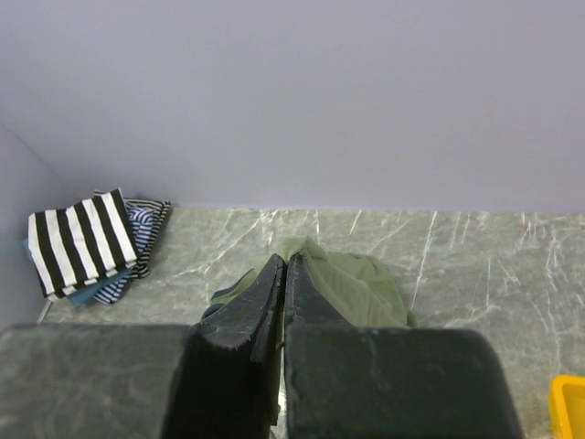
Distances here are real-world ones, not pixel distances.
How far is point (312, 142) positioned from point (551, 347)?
0.51m

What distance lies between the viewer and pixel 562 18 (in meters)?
0.41

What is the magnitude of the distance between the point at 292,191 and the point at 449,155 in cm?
30.5

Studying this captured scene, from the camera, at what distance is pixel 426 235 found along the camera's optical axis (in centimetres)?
69.7

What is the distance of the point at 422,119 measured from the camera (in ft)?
1.80

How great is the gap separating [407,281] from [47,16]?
68.9 centimetres

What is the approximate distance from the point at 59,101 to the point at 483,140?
28.29 inches

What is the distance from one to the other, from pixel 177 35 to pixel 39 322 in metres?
0.64

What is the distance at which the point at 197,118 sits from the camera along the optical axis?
0.61 meters

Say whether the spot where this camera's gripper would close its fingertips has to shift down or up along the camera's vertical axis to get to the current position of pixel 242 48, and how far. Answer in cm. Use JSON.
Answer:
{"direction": "up", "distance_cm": 25.2}

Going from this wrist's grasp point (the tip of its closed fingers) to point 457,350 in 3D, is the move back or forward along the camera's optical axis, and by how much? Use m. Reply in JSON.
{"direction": "back", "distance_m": 0.117}

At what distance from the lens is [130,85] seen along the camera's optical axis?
572mm

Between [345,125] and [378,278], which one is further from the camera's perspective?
[378,278]

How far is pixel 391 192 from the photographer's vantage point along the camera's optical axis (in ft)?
2.31

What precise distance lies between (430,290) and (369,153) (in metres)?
0.27

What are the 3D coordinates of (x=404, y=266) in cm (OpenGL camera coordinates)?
(19.4, -9.1, -66.8)

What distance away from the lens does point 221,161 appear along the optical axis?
0.70 m

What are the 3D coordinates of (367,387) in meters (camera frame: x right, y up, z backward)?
(0.006, -0.014, -0.030)

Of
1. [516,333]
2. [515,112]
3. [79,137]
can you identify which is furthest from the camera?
[79,137]

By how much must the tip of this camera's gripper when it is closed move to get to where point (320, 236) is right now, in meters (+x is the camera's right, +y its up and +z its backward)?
(0.047, -0.019, -0.583)

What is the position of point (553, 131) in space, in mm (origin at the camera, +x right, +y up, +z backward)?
(381, 130, -535)

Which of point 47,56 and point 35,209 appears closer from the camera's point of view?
point 47,56

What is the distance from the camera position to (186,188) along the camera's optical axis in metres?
0.79

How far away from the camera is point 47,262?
66.3cm

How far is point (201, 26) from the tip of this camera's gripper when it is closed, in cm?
44.1

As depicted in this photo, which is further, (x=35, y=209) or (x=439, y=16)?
(x=35, y=209)

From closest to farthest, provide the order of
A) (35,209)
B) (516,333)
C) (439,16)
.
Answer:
(439,16)
(516,333)
(35,209)
